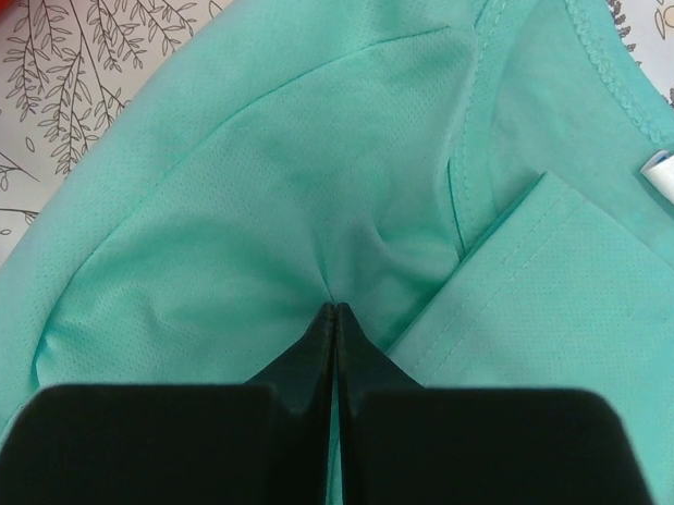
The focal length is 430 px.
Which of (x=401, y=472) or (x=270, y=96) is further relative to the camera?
(x=270, y=96)

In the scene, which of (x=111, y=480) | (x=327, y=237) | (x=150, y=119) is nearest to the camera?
(x=111, y=480)

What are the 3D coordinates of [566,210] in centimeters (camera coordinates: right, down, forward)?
(7.6, -1.4, 14.1)

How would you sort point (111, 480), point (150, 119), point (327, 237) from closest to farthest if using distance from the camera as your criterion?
point (111, 480), point (150, 119), point (327, 237)

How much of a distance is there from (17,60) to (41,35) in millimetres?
13

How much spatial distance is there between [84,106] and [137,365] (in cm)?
9.6

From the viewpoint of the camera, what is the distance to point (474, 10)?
140mm

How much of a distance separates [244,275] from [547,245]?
0.101 metres

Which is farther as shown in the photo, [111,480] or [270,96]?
[270,96]

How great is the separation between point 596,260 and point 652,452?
0.225 feet

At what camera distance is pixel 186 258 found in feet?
0.459

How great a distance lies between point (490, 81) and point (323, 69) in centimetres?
5.6

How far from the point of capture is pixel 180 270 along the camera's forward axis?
0.461 feet

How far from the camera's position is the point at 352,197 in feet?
0.472

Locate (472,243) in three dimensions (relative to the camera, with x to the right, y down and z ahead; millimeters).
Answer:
(46, -3, 146)

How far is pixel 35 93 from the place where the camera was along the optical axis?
0.514ft

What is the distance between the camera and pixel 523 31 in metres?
0.145

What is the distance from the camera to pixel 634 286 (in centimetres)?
14.1

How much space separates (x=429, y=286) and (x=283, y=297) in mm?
50

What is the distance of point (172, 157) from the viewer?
0.130 m

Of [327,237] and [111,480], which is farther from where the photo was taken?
[327,237]

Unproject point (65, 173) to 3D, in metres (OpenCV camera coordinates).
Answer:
(-0.100, -0.029, 0.157)

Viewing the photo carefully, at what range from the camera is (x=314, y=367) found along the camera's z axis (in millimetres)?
89
